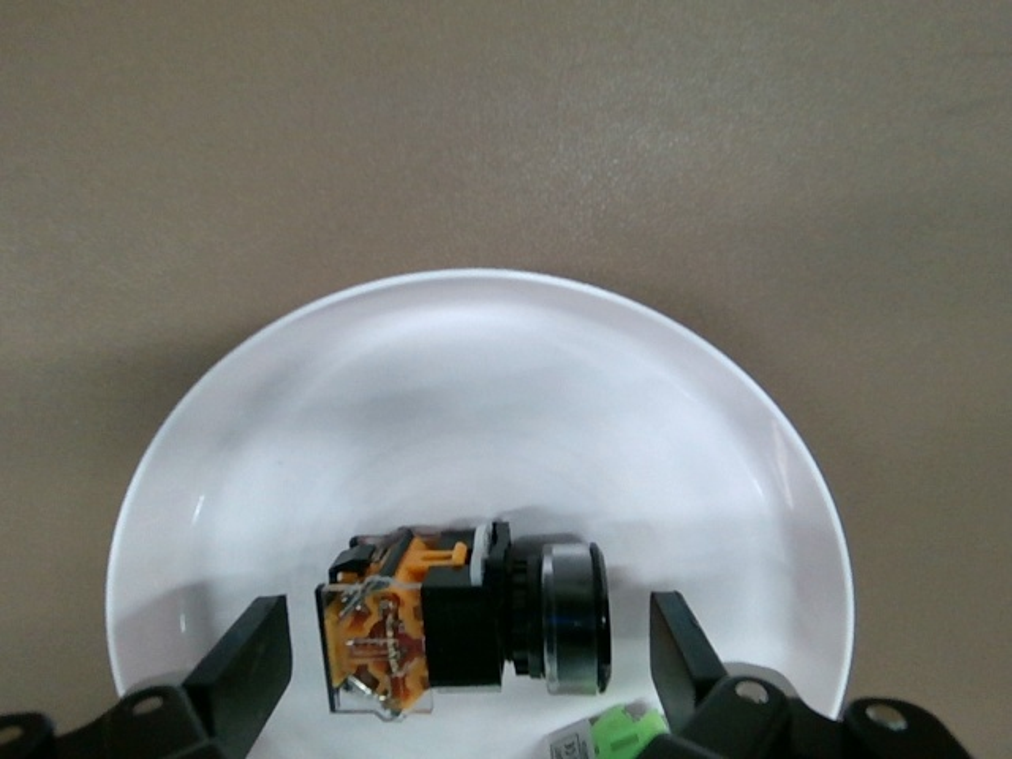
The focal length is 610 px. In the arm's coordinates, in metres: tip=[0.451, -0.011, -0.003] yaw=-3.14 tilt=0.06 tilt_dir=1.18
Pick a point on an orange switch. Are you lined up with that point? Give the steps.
Orange switch: at (460, 619)
Spot straight below the gripper: (469, 604)
Offset right in the image ≈ 0.000 m
Offset up in the image ≈ 0.010 m, after correcting for the viewing angle (in raw pixels, the point is below the landing spot)
Image right, in the arm's axes = (cos(yaw), sin(yaw)) = (cos(-3.14), sin(-3.14)) = (-1.000, -0.002)
Image up, in the arm's axes = (-sin(yaw), cos(yaw)) = (0.002, -1.000)
Move = offset right × image right + offset up × image up = 0.000 × (-1.000, -0.002) + 0.010 × (0.002, -1.000) = (0.000, -0.010) m
Goal = tip + move = (0.451, -0.011) + (0.000, -0.010) = (0.451, -0.021) m
Distance to move = √(0.000² + (-0.010)²) = 0.010 m
Lined up (within 0.02 m)? 0.010 < 0.02, so yes
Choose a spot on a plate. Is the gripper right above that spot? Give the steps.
Plate: at (473, 426)
Spot straight below the gripper: (469, 604)
Offset right in the image ≈ 0.002 m
Offset up in the image ≈ 0.049 m
Image right, in the arm's axes = (cos(yaw), sin(yaw)) = (cos(-3.14), sin(-3.14)) = (-1.000, -0.002)
Image up, in the arm's axes = (-sin(yaw), cos(yaw)) = (0.002, -1.000)
Move = offset right × image right + offset up × image up = 0.002 × (-1.000, -0.002) + 0.049 × (0.002, -1.000) = (-0.002, -0.049) m
Goal = tip + move = (0.451, -0.011) + (-0.002, -0.049) = (0.449, -0.060) m
Distance to move = √((-0.002)² + (-0.049)²) = 0.049 m
Lined up (within 0.02 m)? 0.049 ≥ 0.02, so no
